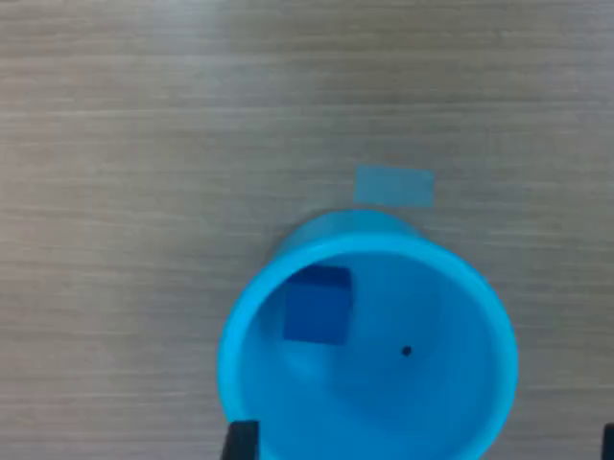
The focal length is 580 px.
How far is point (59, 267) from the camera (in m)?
0.266
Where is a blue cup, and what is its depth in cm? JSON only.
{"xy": [418, 383], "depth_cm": 25.4}
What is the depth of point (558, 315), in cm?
26.8
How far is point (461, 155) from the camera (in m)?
0.249
